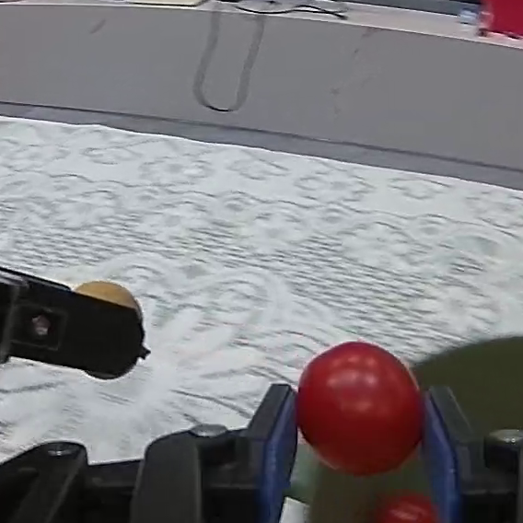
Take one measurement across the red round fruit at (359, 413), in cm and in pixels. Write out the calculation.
True size: about 2.8 cm
Edges: (359, 342), (359, 474)
Size in pixels = 474 - 342 = 132 px
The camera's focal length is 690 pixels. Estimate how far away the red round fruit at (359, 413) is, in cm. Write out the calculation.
Depth = focal length * true size / size in pixels = 690 * 2.8 / 132 = 14.6 cm
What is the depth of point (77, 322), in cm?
14.6
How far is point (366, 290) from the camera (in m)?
0.443
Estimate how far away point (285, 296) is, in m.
0.430
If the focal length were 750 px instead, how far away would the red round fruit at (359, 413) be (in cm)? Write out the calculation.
Depth = focal length * true size / size in pixels = 750 * 2.8 / 132 = 15.9 cm
